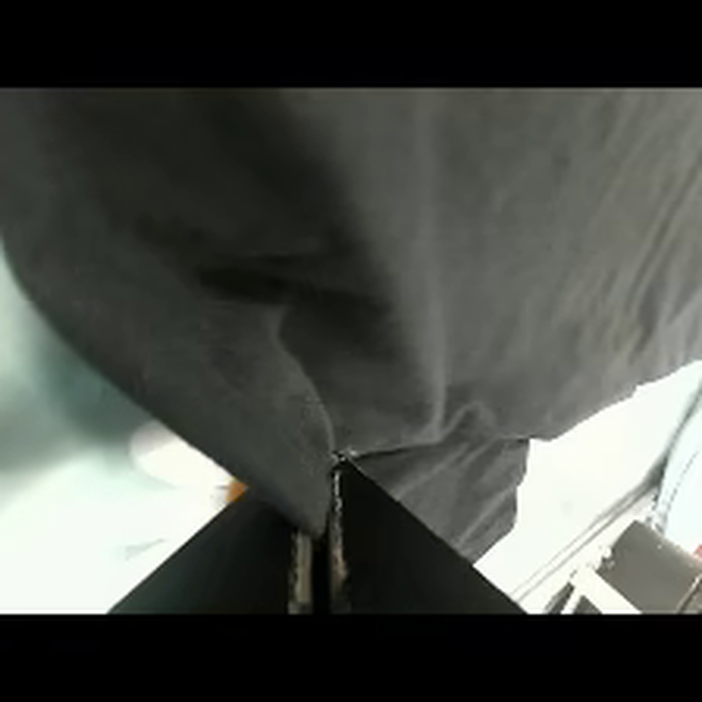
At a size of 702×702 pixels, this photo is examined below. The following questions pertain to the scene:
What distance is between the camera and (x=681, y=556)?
2.101ft

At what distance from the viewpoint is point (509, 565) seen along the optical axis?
0.468 metres

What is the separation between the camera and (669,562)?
2.094ft

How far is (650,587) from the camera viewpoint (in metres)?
0.630

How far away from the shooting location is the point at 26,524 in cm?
15.2

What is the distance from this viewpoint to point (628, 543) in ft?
2.172

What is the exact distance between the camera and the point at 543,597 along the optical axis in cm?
57.9

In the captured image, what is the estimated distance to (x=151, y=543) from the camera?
181 millimetres

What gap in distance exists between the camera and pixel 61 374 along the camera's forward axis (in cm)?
14.0
